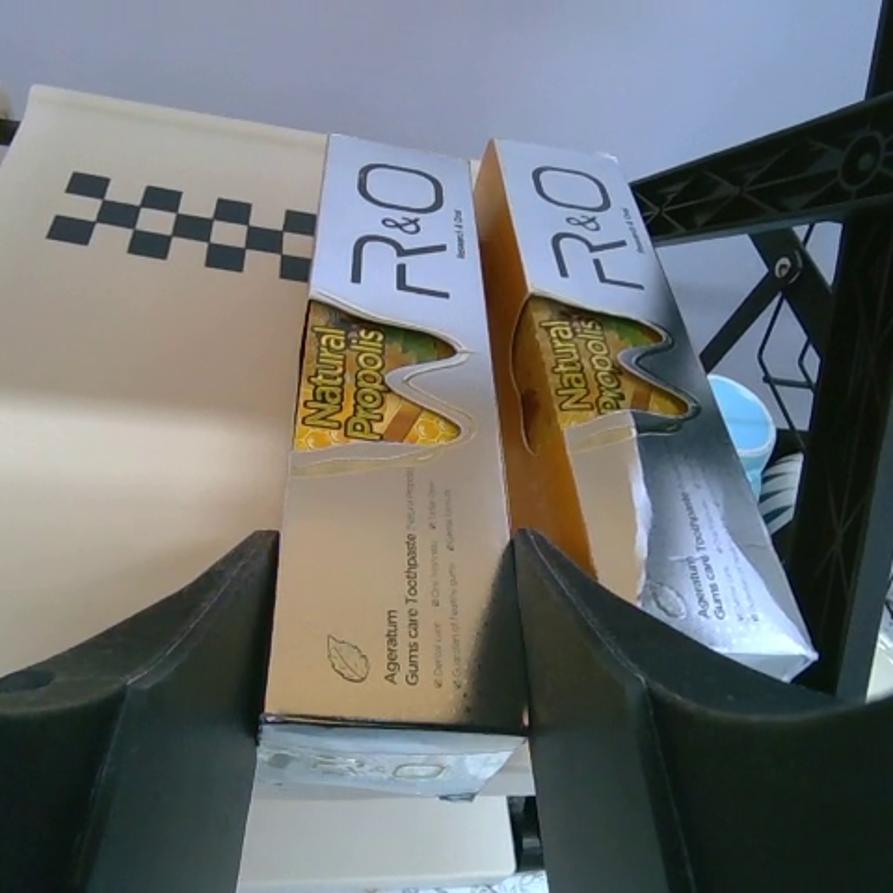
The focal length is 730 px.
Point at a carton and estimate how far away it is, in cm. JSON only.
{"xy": [395, 693], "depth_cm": 12.3}
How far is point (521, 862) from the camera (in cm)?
34.7
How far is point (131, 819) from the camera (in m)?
0.071
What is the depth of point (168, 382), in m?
0.207
